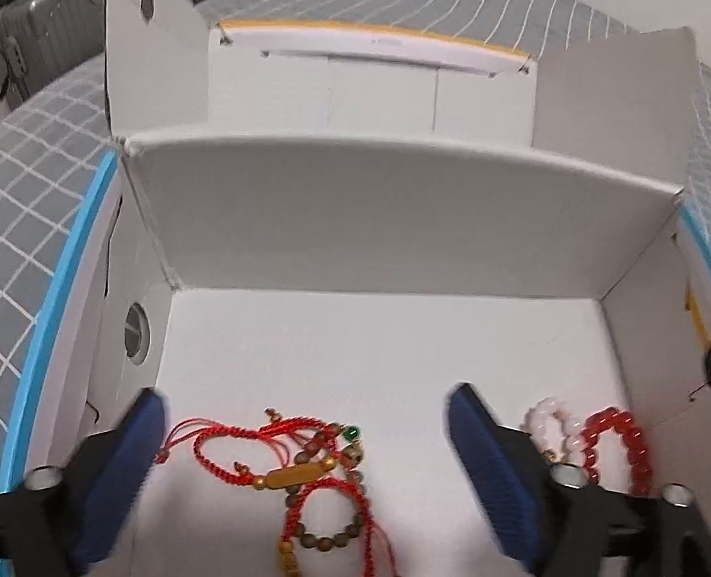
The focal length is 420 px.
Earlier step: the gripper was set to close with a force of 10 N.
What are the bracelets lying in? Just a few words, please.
An open white cardboard box

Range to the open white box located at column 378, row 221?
22.6 centimetres

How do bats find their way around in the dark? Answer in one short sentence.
Many bats make high-pitched calls and listen for the echoes.

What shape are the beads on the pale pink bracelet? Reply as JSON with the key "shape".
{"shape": "round"}

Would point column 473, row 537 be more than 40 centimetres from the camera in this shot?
no

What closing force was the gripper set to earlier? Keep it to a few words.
10 N

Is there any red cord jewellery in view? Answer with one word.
Yes

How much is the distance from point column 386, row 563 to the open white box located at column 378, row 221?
18.4 centimetres

